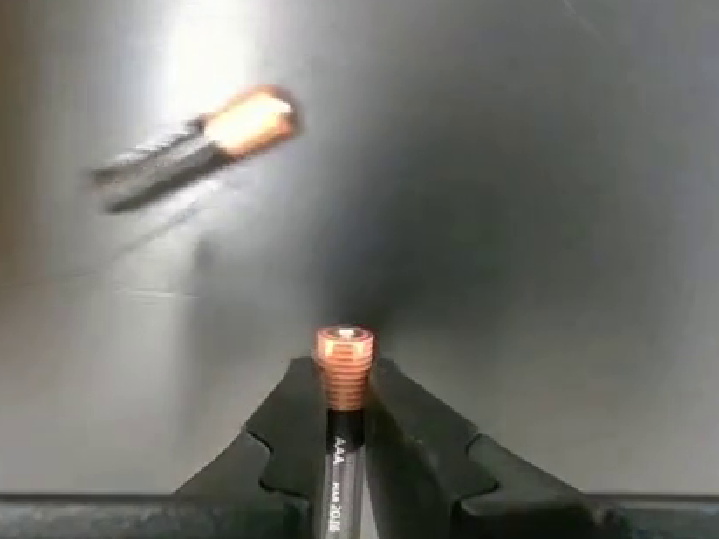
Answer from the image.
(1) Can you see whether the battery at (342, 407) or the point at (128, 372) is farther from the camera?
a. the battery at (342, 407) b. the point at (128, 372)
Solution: b. the point at (128, 372)
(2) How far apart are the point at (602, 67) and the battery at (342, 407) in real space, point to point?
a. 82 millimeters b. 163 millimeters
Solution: a. 82 millimeters
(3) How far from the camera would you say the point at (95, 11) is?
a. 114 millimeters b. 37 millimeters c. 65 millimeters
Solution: a. 114 millimeters
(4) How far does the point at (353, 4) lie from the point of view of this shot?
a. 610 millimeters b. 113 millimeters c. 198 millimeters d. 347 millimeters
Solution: b. 113 millimeters
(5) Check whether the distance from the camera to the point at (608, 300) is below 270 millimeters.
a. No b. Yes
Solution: b. Yes
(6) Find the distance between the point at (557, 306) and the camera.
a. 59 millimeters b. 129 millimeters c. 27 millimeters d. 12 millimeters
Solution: b. 129 millimeters
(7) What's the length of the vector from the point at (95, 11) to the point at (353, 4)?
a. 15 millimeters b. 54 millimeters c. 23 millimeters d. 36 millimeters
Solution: b. 54 millimeters
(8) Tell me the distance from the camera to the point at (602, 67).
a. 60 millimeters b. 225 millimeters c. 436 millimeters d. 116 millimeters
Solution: d. 116 millimeters
